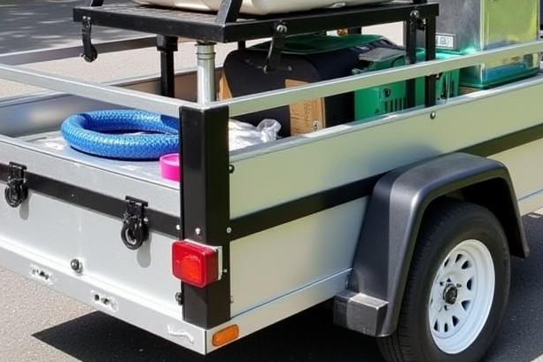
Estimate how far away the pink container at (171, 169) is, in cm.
315.4
